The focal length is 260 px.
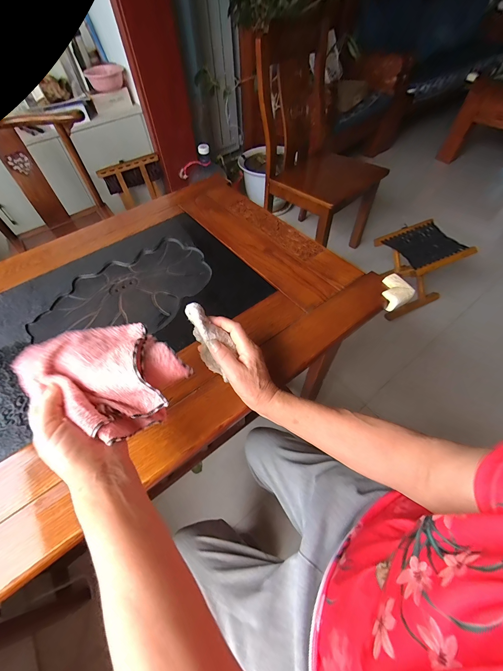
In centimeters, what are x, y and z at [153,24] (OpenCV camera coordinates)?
(-40.0, -126.1, 102.1)

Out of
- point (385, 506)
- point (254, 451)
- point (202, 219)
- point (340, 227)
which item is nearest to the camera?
point (385, 506)

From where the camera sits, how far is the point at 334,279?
53.4cm

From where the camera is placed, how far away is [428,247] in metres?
1.173

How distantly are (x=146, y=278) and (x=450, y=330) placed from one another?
1492mm

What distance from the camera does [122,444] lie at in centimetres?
27.5

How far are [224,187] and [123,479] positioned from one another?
0.742m

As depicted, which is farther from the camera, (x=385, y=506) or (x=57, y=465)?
(x=385, y=506)

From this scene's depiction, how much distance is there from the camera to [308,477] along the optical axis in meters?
0.504

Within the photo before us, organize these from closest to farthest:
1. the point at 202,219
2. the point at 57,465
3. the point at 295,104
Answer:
the point at 57,465
the point at 202,219
the point at 295,104

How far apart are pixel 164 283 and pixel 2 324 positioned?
0.315 metres

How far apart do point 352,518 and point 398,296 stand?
0.376 meters

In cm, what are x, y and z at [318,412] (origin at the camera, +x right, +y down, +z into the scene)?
(8.4, 9.6, 34.1)

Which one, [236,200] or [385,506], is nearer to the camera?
[385,506]

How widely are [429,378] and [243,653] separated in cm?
144.7

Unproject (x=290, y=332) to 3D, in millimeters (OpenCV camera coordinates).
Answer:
(65, -6, 453)

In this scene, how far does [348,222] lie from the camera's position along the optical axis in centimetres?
151.7

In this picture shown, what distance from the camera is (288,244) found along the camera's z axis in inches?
23.69

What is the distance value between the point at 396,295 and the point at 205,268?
0.376 meters

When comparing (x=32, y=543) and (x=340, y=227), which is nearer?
(x=32, y=543)

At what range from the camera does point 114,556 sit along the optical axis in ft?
0.695

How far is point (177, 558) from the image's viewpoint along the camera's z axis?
0.234m

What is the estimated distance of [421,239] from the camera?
1.190 meters
